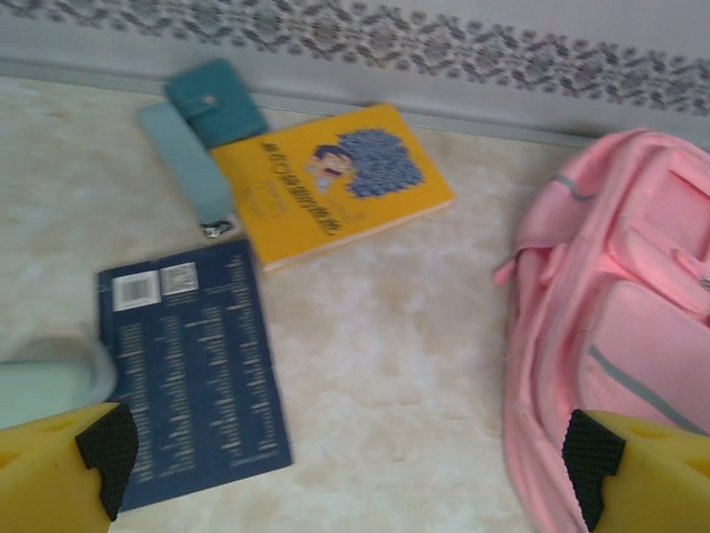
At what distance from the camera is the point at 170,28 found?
17.36 inches

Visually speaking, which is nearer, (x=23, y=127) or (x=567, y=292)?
(x=567, y=292)

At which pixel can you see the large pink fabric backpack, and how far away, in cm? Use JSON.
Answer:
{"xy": [620, 333], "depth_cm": 35.0}

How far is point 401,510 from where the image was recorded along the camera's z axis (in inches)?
12.84

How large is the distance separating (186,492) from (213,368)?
0.285 feet

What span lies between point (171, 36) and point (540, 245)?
425 mm

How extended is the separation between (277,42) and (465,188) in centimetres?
25.1

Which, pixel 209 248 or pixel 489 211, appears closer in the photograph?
pixel 209 248

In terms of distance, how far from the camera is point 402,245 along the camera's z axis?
429 millimetres

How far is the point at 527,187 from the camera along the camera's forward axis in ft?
1.612

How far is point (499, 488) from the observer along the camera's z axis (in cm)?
34.5

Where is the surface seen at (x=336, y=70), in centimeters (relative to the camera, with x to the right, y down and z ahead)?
(-1.2, -22.2, 48.5)

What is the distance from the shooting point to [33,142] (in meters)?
0.414

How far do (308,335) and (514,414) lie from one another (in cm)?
18.0

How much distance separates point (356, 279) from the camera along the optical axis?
0.406 metres

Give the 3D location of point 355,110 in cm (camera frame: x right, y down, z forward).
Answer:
(0.9, -18.5, 50.4)

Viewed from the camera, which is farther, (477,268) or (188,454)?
(477,268)

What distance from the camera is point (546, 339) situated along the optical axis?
1.136 ft
